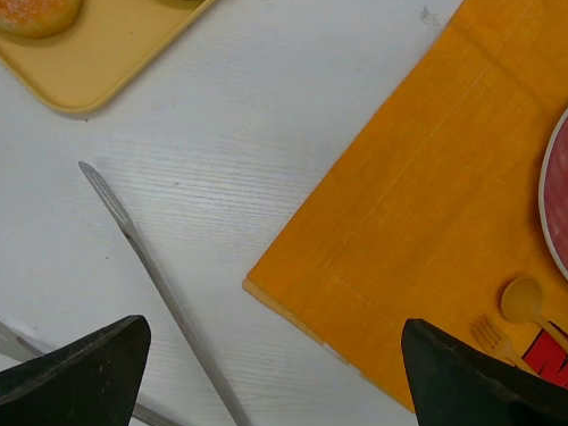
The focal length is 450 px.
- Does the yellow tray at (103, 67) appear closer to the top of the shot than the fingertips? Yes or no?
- yes
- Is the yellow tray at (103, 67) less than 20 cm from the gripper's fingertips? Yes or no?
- no
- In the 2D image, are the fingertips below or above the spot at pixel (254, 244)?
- below
